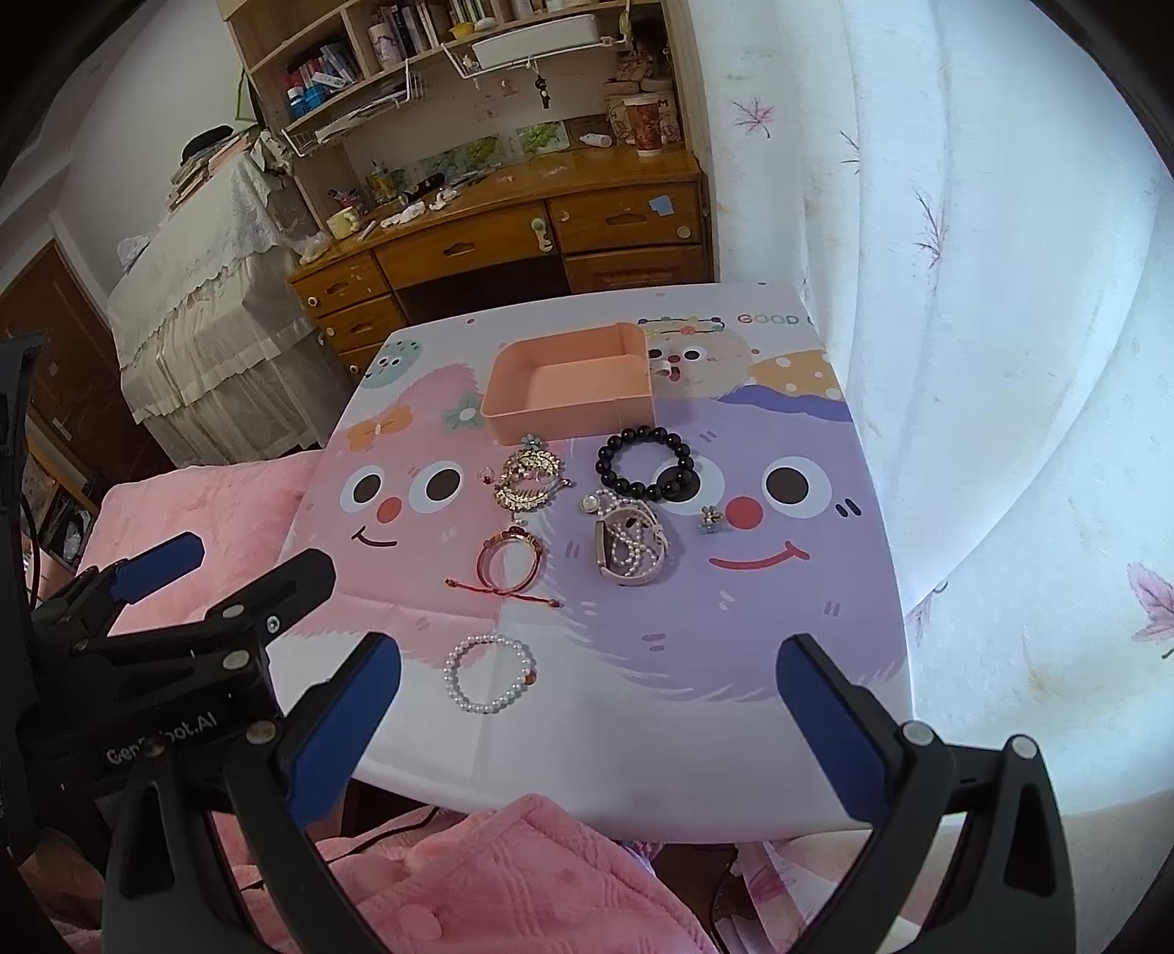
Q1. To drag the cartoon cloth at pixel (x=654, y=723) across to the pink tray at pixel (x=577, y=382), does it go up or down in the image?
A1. up

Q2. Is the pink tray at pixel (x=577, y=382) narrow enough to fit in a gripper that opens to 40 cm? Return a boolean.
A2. True

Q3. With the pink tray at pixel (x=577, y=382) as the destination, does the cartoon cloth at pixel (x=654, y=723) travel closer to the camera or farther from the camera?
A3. farther

